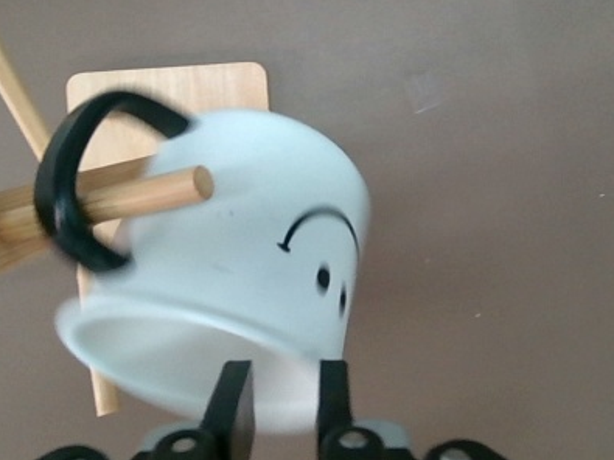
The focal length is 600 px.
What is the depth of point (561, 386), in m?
0.511
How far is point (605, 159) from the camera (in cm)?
49.6
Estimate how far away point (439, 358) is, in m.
0.508
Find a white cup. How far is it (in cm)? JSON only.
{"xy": [244, 274], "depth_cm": 18.7}
